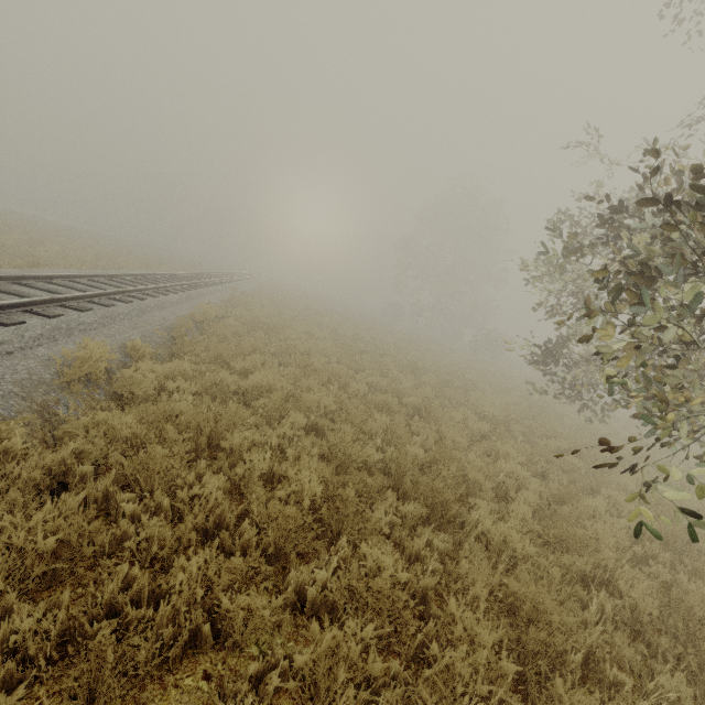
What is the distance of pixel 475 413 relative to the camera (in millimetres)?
10938

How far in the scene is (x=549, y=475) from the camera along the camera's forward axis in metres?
7.93

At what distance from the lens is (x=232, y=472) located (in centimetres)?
465

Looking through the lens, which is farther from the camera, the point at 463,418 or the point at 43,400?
the point at 463,418

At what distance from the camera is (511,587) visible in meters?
3.52

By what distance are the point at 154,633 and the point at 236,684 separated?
671 millimetres

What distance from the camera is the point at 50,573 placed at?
2746 mm

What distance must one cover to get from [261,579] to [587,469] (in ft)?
29.3

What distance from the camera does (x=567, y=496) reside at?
6.76m

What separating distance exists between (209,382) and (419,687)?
5.58 m

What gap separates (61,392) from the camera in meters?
4.82

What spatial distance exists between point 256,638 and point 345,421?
435 cm

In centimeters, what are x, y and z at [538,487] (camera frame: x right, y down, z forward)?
(357, 260, 679)

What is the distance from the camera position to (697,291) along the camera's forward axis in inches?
130

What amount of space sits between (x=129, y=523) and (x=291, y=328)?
12.0m

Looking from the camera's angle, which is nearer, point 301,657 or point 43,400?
point 301,657

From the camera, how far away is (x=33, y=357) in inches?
210

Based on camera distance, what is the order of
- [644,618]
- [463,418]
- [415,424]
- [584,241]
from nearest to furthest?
[644,618], [584,241], [415,424], [463,418]

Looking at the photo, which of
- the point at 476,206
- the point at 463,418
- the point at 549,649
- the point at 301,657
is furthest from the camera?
the point at 476,206

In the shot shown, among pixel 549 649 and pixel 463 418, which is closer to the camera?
pixel 549 649

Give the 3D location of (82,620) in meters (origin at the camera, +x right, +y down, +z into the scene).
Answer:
(-1.82, 1.80, 2.37)

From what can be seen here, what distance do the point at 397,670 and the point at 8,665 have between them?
101 inches
